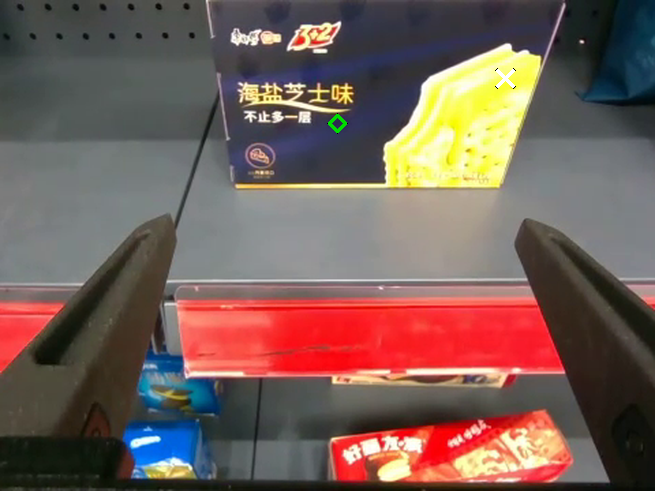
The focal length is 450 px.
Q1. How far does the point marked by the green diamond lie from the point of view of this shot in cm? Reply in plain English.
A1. I'd say 25.5 cm.

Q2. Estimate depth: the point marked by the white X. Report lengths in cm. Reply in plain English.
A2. Close to 23.9 cm.

